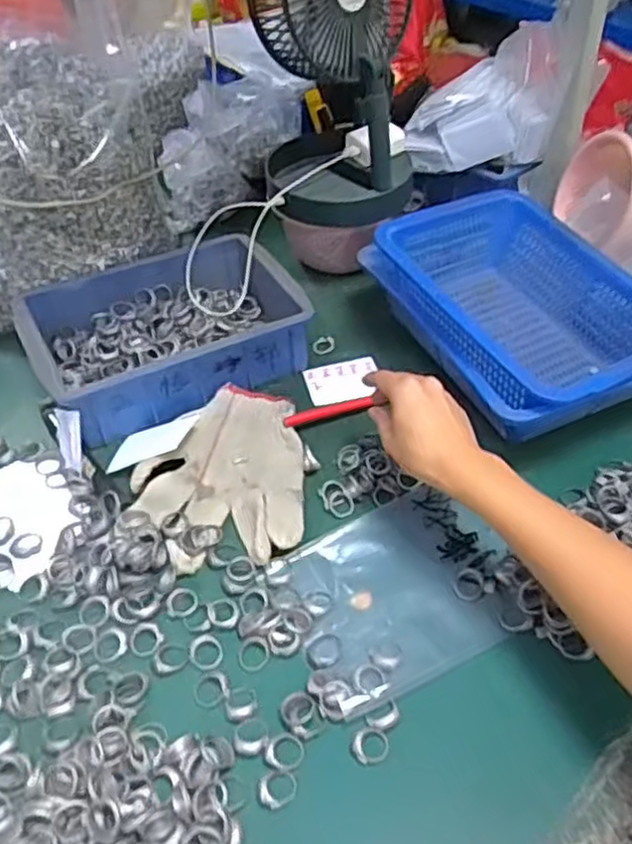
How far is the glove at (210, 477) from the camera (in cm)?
60.2
